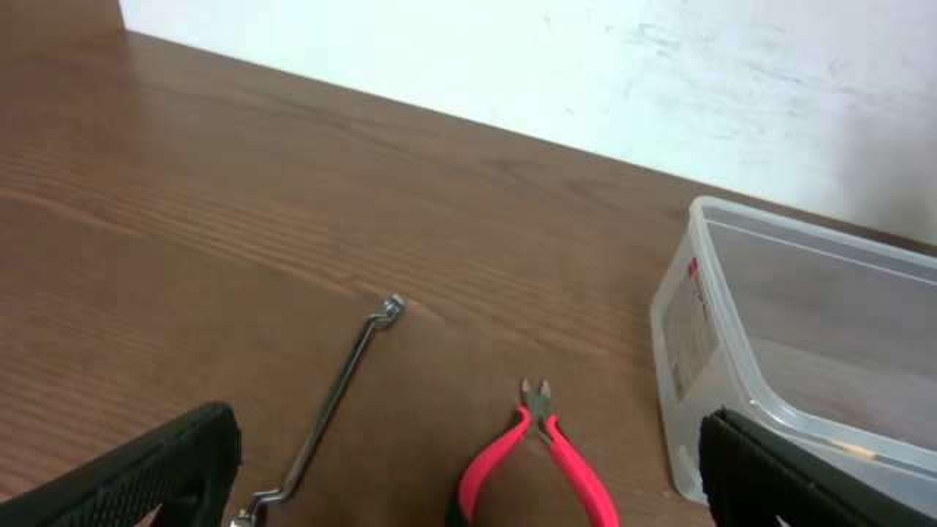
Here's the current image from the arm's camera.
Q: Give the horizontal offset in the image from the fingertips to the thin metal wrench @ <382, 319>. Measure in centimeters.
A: left 5.9 cm
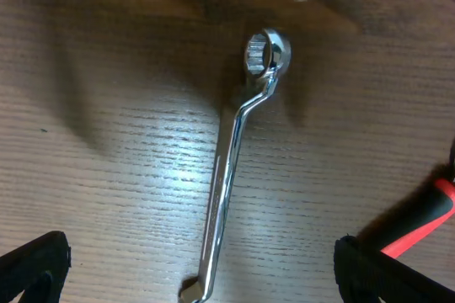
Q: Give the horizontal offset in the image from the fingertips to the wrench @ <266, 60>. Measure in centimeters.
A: right 2.4 cm
